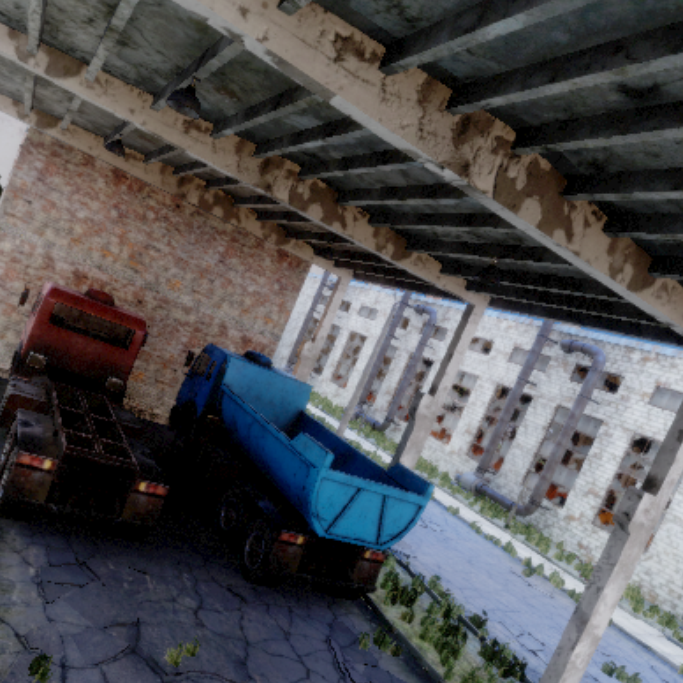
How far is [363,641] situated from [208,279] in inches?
517

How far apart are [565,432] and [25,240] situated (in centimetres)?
2762

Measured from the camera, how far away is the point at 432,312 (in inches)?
1704

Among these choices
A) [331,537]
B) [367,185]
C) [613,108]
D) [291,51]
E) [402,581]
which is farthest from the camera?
[402,581]

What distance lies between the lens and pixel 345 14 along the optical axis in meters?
5.94

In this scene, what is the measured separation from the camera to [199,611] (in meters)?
9.36

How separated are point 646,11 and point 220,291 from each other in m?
16.8

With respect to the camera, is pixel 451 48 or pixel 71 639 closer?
pixel 451 48

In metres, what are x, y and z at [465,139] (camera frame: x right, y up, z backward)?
(1.41, 2.39, -7.08)

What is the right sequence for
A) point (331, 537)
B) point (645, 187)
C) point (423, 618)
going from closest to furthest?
point (645, 187), point (331, 537), point (423, 618)

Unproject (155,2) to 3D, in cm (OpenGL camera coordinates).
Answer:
(-232, 418, -683)

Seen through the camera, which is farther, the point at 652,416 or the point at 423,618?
the point at 652,416

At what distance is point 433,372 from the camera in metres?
42.7

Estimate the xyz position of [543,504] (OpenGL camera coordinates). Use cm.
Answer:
(1080, -904, -3268)

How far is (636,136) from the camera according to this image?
6.16 metres

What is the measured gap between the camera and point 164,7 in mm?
6902

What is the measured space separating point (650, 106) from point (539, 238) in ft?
7.93

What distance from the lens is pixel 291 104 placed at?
8.11m

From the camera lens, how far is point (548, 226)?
807 cm

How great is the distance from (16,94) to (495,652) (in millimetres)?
18249

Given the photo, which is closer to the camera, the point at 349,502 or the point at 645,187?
the point at 645,187

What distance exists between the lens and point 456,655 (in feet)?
39.0

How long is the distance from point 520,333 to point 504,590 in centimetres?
2187
